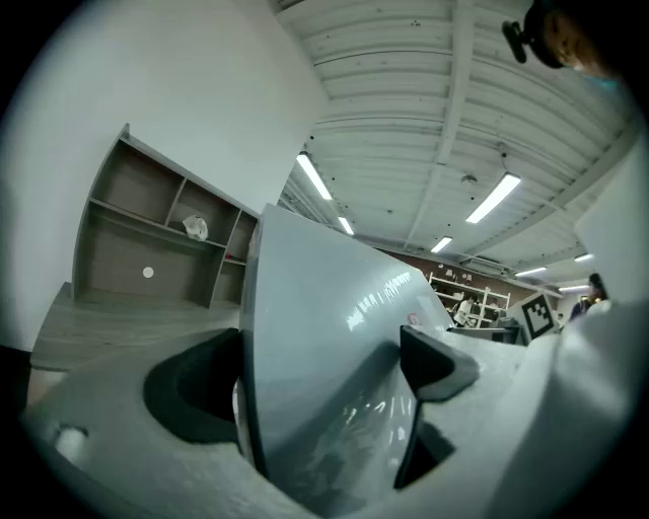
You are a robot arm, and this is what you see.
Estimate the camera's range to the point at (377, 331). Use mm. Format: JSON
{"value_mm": 93}
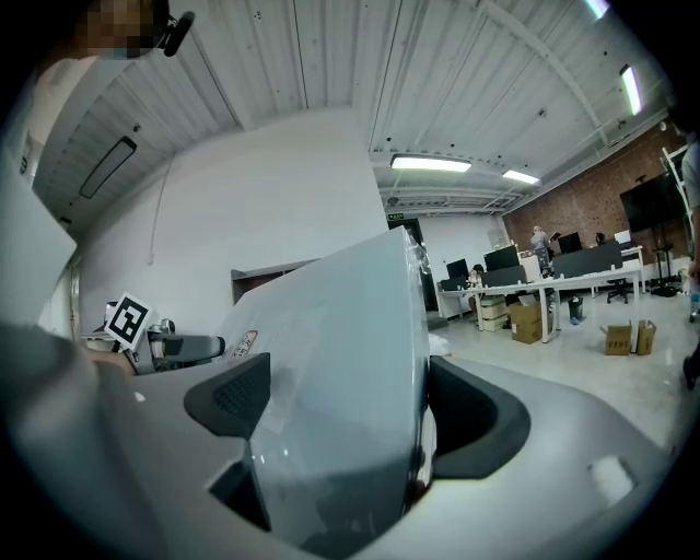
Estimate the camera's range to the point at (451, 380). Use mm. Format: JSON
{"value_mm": 57}
